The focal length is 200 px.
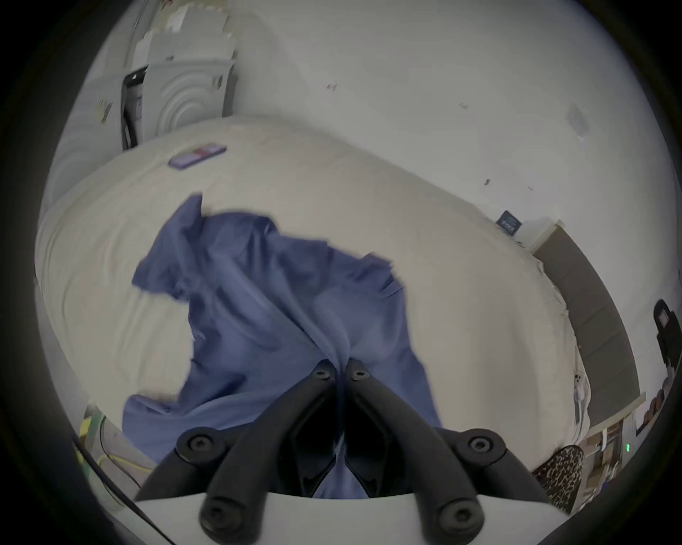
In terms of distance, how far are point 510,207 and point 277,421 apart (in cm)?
143.0

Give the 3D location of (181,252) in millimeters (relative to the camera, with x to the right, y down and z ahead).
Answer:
(-196, -25, 196)

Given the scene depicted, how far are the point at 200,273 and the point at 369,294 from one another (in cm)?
21.8

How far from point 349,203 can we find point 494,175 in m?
1.01

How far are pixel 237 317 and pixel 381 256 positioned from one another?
0.26m

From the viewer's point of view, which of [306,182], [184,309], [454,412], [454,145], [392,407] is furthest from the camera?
[454,145]

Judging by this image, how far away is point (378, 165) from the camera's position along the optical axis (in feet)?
2.42

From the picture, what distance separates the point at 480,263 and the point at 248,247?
579 millimetres

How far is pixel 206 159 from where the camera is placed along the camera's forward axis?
1.288 feet

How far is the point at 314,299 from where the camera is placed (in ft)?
0.76

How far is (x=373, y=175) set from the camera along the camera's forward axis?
620 mm

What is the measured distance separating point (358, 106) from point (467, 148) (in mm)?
608

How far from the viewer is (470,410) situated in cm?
21.8

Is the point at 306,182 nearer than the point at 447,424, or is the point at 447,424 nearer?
the point at 447,424

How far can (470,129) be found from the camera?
71.4cm

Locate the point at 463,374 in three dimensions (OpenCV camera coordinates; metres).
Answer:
(0.193, 0.162, 0.255)

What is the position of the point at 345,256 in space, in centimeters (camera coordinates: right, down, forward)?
(0.6, -2.6, 30.0)

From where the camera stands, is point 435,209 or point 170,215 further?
point 435,209

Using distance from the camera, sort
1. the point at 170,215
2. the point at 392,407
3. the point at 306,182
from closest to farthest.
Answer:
the point at 392,407 → the point at 170,215 → the point at 306,182

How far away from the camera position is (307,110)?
2.810ft

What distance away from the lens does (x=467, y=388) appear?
24.1cm

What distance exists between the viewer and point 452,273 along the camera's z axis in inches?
16.03

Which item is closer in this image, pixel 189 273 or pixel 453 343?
pixel 189 273
